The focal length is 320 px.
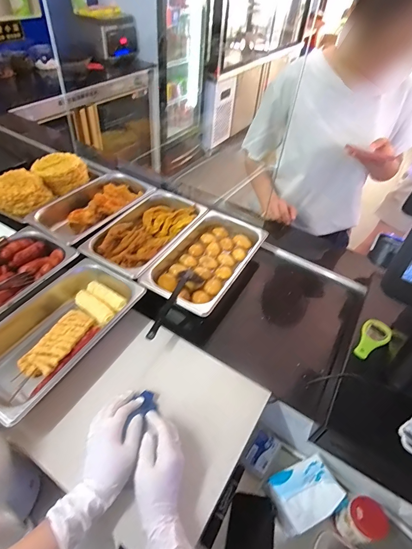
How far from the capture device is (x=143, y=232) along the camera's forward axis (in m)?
0.786

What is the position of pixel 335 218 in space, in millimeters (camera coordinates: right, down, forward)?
(424, -185, 1061)

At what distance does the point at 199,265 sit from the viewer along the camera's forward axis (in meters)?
0.758

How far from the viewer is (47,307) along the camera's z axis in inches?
26.48

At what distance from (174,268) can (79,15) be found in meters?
2.026

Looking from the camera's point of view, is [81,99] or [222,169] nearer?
[222,169]

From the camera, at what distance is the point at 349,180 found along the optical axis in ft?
3.185

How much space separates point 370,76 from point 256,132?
0.339m

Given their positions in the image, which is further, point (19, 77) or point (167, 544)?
point (19, 77)

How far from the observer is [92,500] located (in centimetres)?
42.1

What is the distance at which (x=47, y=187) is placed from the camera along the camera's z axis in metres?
0.896

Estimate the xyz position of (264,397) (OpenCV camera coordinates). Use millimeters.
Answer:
(104, 219, 581)

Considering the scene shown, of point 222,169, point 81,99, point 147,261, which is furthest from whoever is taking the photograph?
point 81,99

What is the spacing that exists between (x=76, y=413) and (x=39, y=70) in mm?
2127

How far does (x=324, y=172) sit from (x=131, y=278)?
2.131 ft

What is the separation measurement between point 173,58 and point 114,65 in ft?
1.535

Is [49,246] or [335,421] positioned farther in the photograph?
[49,246]

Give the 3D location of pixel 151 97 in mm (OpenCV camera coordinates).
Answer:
(-391, -1268, 2261)

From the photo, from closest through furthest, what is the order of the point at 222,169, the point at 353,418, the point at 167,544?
the point at 167,544
the point at 353,418
the point at 222,169

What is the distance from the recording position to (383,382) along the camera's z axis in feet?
1.708

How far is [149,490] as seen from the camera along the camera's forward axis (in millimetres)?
427

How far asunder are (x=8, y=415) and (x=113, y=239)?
427 mm

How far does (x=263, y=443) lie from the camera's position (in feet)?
2.191
